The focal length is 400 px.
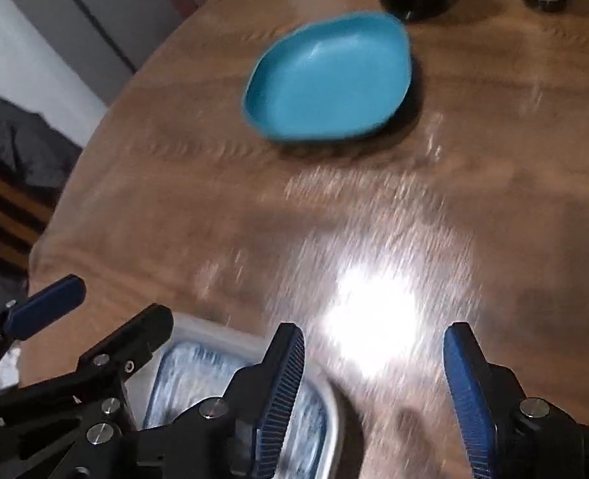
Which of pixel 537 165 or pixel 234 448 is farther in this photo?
pixel 537 165

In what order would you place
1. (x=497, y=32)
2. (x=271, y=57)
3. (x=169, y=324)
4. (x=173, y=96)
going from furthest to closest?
(x=173, y=96) > (x=271, y=57) > (x=497, y=32) > (x=169, y=324)

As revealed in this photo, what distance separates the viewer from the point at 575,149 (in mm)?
202

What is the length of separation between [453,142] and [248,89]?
0.539ft

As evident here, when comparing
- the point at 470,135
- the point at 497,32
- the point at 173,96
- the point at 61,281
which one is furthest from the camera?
the point at 173,96

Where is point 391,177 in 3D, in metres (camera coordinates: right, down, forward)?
(0.062, -0.040, 0.249)

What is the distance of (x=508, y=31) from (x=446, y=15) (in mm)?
61

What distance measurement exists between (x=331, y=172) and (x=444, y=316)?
125mm

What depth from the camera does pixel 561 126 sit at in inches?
8.37

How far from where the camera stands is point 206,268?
0.278 meters

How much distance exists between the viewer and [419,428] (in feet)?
0.592

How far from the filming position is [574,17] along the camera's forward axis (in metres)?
0.243

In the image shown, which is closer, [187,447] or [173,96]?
[187,447]

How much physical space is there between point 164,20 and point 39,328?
3.918 feet

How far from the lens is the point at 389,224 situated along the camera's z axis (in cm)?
23.5

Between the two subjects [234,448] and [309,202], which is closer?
[234,448]

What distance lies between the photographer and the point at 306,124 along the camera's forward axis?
29.3 cm

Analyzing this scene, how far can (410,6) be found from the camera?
0.290 metres

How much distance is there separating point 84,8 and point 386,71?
135.1cm

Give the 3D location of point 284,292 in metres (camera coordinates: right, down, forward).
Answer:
(-0.007, 0.033, 0.245)

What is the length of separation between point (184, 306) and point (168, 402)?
0.226 feet

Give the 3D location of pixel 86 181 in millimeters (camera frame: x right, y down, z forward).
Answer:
(-239, -62, 404)

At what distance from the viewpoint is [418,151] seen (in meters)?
0.249
